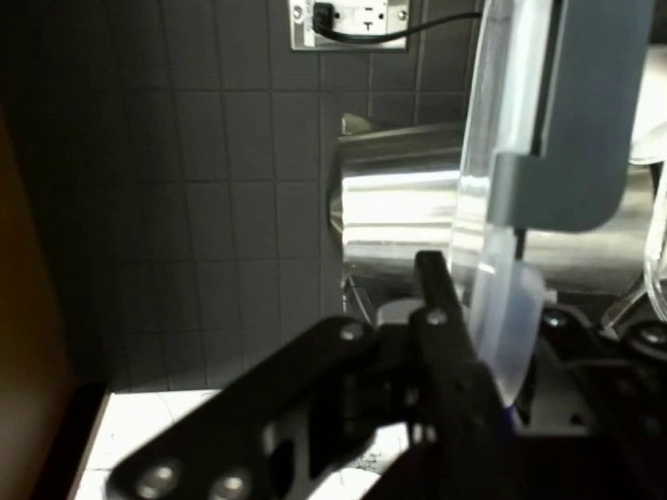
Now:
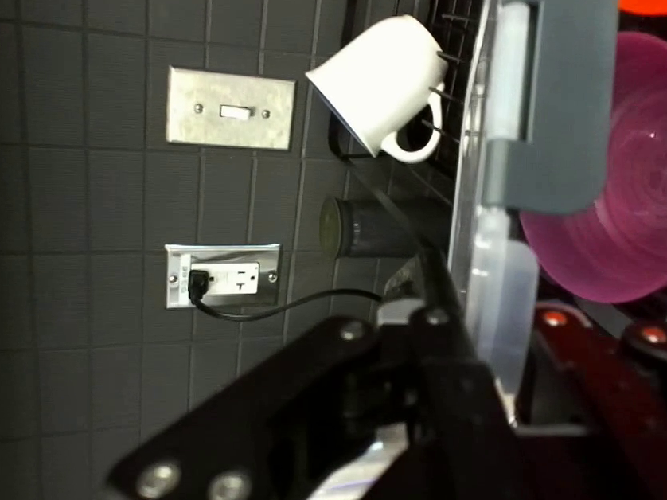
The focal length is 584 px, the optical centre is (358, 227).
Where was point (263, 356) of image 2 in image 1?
[393, 113]
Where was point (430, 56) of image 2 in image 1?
out of view
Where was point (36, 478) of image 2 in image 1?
[184, 223]
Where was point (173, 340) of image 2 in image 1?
[301, 88]
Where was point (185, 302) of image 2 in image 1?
[311, 43]
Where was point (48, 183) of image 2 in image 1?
out of view
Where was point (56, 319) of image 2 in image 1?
[188, 57]
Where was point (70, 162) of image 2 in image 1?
out of view
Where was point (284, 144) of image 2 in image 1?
out of view
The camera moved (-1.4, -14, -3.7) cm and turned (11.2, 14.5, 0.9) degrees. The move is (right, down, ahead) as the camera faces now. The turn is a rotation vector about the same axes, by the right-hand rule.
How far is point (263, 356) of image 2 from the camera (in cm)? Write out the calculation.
Match in image 1: (393, 113)
Lens distortion: small
Without the rotation = (393, 113) rotated by (-11.2, -14.5, -0.9) degrees = (243, 229)
Shift in y = 229 − 356 = -127 px
Pixels from centre = 229 − 227 = 2 px
Depth = (focal length × move down − pixels from centre × move ahead) / shift = (584 × (-14) − 2 × (-3.7)) / (-127) = (-8176 − (-7.4)) / (-127) = -8168.6 / (-127) = 64.3 cm
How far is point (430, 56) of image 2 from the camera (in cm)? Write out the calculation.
Match in image 1: out of view, so can't triangulate
Depth by eye ≈ 47.2 cm
